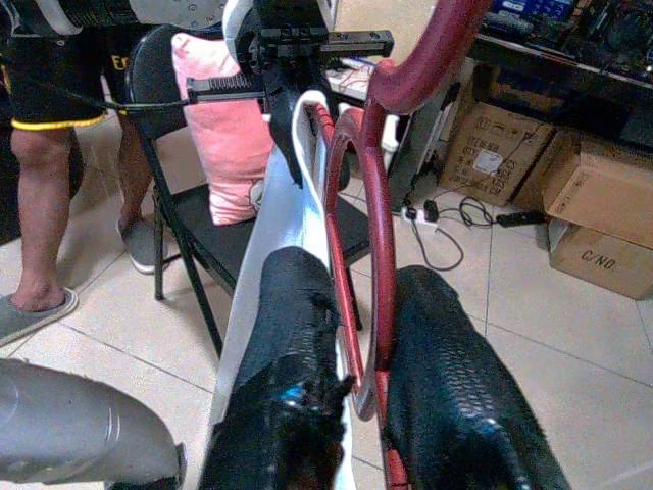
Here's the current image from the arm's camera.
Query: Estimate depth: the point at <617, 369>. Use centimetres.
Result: about 113.0 cm
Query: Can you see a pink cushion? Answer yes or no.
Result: yes
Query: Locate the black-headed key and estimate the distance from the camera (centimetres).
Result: I can't find the black-headed key in this picture.
